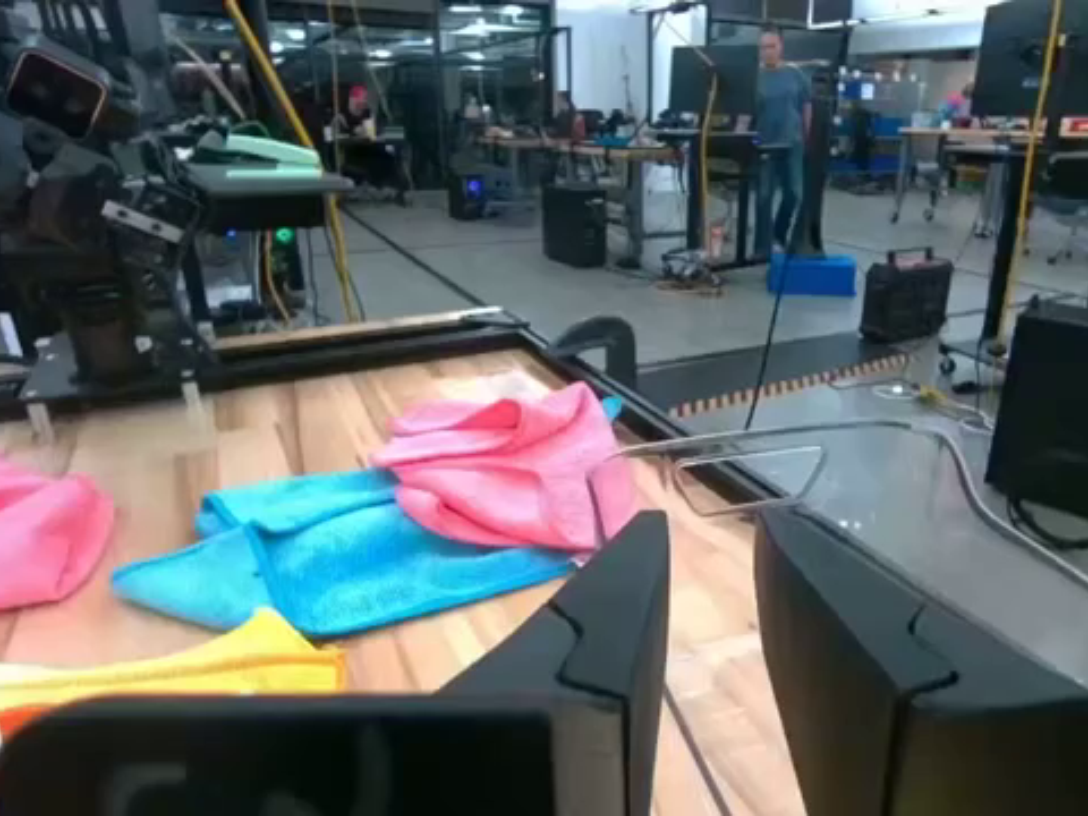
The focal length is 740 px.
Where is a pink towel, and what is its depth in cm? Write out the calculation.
Location: (493, 461)
Endpoints: (397, 490), (621, 462)
Span in the image = √((621 - 397)² + (490 - 462)²) = 226 px
Physical span ≈ 14.6 cm
Depth = focal length · physical span / span in the image = 740 · 14.6 / 226 = 47.8 cm
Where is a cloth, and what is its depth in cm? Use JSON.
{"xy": [311, 551], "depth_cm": 39.3}
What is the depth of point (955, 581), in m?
1.88
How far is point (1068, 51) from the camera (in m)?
2.52
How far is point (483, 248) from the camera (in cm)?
527.1
